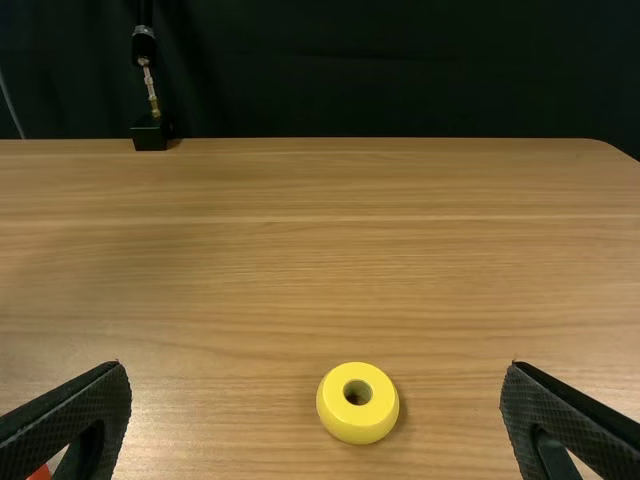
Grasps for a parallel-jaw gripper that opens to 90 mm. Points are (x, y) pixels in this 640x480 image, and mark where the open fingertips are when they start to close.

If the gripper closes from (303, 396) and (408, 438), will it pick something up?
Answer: Yes

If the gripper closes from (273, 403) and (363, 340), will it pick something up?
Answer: No

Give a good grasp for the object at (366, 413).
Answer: [[299, 400], [415, 422]]

